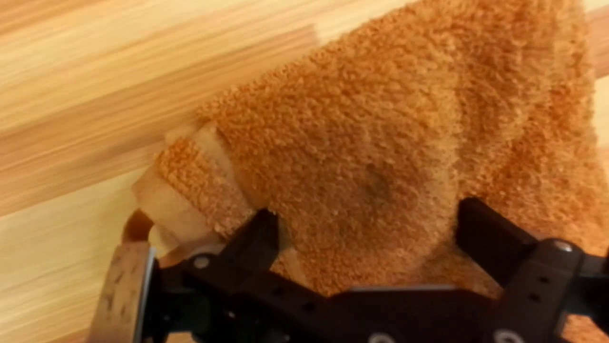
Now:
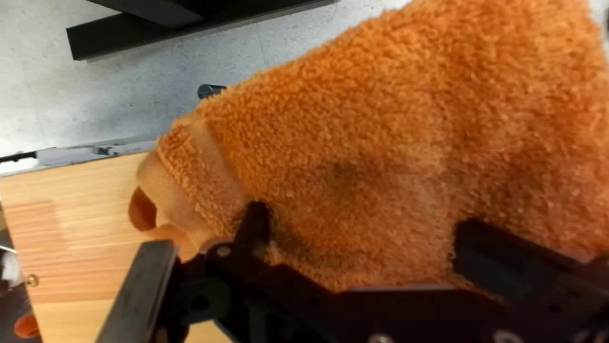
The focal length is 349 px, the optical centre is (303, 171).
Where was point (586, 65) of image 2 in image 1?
moved
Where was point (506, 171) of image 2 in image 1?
moved
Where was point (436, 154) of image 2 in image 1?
moved
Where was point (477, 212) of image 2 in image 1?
moved
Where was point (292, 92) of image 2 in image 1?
moved
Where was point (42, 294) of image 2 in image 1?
out of view
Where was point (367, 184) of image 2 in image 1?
moved
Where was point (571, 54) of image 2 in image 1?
moved
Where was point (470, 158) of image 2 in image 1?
moved
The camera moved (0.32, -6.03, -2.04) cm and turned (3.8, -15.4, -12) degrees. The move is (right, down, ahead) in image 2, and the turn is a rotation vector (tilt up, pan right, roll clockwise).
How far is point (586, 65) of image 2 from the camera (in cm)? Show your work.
In image 1: it moved, so can't triangulate
Depth ≈ 10.2 cm
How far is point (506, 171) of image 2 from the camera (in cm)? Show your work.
In image 1: it moved, so can't triangulate
Depth ≈ 11.7 cm
